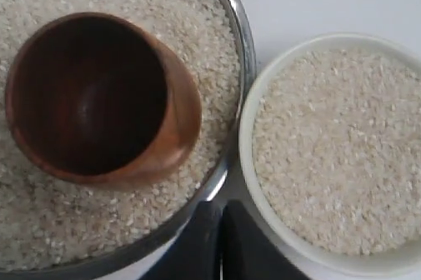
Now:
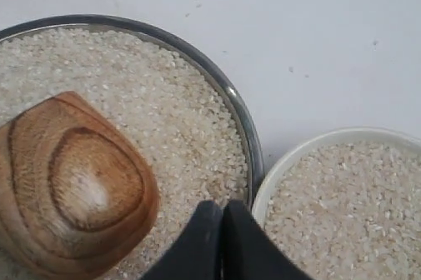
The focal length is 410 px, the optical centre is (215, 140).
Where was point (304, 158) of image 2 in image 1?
[298, 60]
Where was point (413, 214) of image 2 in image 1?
[394, 123]
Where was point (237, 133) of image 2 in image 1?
[231, 32]
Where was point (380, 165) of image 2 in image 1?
[370, 73]
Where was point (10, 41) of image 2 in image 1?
out of view
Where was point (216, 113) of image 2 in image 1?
[210, 9]
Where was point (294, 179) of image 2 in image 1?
[287, 79]
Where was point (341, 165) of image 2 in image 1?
[333, 70]
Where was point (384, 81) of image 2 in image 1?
[377, 0]
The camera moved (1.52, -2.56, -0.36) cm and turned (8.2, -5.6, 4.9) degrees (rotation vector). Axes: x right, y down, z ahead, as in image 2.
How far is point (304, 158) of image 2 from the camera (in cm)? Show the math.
Same point in image 1: (298, 60)
Lens distortion: small
With the camera's turn undone = (298, 60) rotated by (-8.2, 5.6, -4.9) degrees = (334, 110)
Parallax in y = 110 - 158 = -48 px
Pixels from centre = 110 - 140 = -30 px
Depth = (focal length × move down - pixels from centre × move ahead) / parallax = (410 × (-2.56) - (-30) × (-0.36)) / (-48) = (-1049.6 - 10.8) / (-48) = -1060.4 / (-48) = 22.1 cm
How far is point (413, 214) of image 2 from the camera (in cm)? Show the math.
Same point in image 1: (394, 123)
Lens distortion: small
With the camera's turn undone = (394, 123) rotated by (-8.2, 5.6, -4.9) degrees = (445, 165)
Parallax in y = 165 - 214 = -49 px
Pixels from centre = 165 - 140 = 25 px
Depth = (focal length × move down - pixels from centre × move ahead) / parallax = (410 × (-2.56) - 25 × (-0.36)) / (-49) = (-1049.6 - (-9)) / (-49) = -1040.6 / (-49) = 21.2 cm
